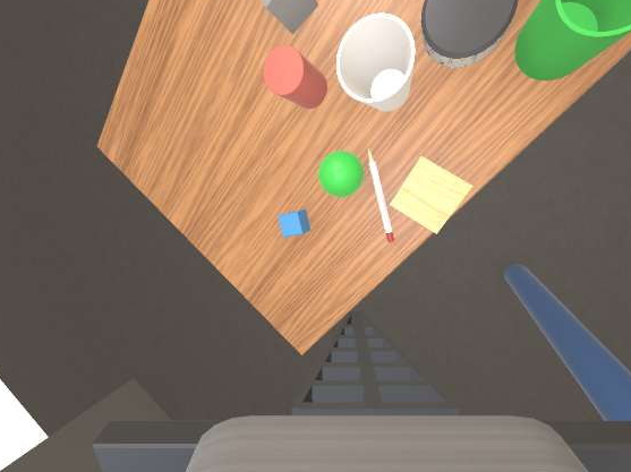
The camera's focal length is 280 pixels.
Q1. What's the spacing between the jaw tips and the cup at (377,61)? (in inches)
A1. 12.0

Q2. Find the gripper-frame vertical offset from the pointing axis to the cylinder at (295,77). (in inches)
A2. 5.2 up

Q3. side-to-side offset of the surface at (275,232) from fingertips
(in inches)
A3. 3.7 to the left

Q4. How much approach distance remains between the fingertips and the cylinder at (295,77)? (in inches)
A4. 9.6

Q5. What's the distance between the gripper's fingertips and the can at (468,14)? (in inches)
A5. 12.6

Q6. With depth held fixed, what translation aligns the gripper with the mug at (589,9)? (in inches)
A6. 9.2 to the right; 7.3 up

